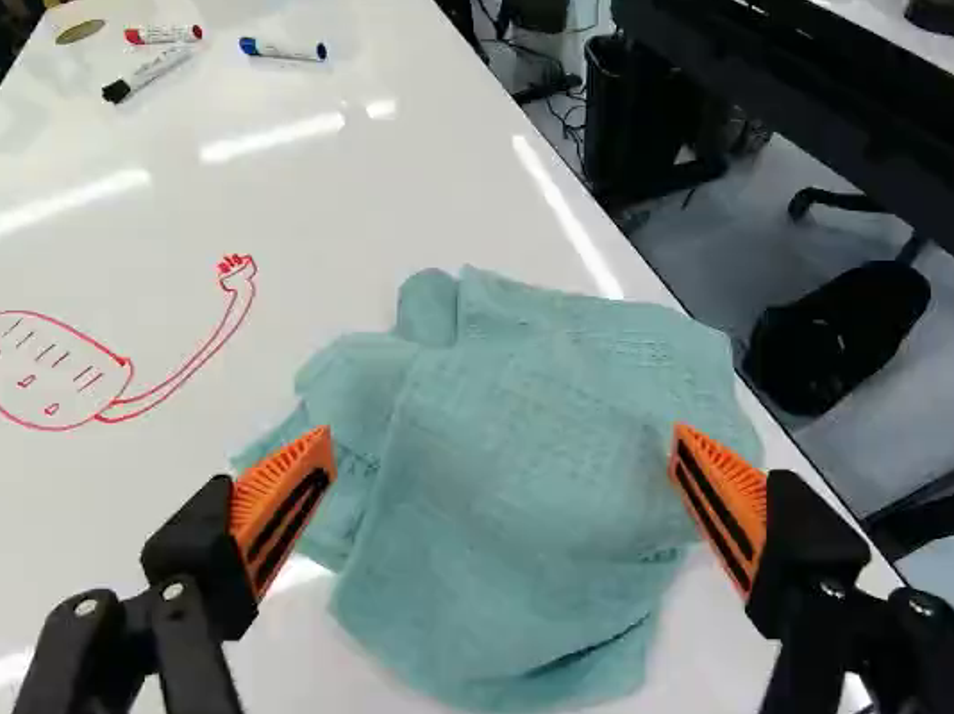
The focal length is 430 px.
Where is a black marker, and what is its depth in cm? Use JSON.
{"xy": [147, 72], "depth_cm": 49.2}
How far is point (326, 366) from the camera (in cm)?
22.1
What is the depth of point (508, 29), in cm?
181.7
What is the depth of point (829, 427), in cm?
99.0
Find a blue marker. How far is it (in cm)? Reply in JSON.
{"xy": [286, 52], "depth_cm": 49.2}
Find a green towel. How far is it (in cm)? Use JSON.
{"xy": [517, 488], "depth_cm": 16.3}
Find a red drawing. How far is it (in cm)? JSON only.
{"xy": [54, 365], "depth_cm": 27.8}
